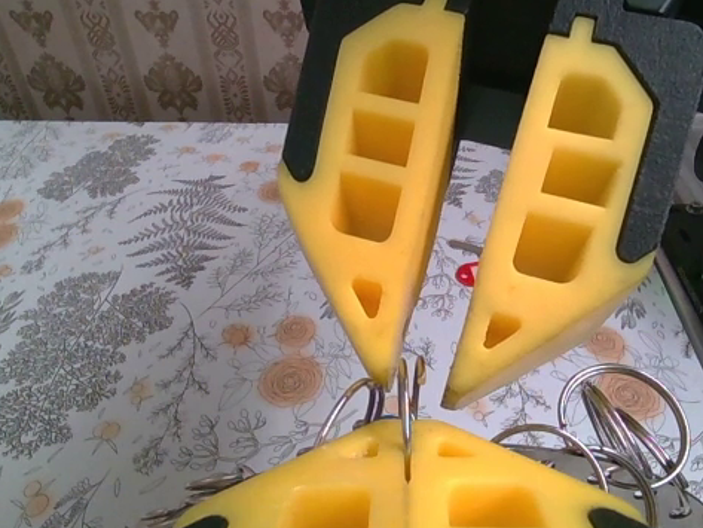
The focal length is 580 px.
Prompt: From the camera, how far is the surface at column 369, row 454 in cm? Leave out the unit.
Response: 8.2

Prompt: From the camera, how far is the surface at column 523, row 167 in cm? Leave out the unit.
Response: 9.1

Prompt: From the camera, how far is the surface at column 657, row 205 in cm? Leave out the unit.
Response: 8.7

Prompt: From the camera, how far is the surface at column 412, row 104 in cm? Leave out the unit.
Response: 9.5

Prompt: From the camera, how far is the surface at column 39, row 243 in cm? Leave out the unit.
Response: 48.8

Prompt: From the camera, how far is the surface at column 488, row 368 in cm? Leave out the unit.
Response: 9.0

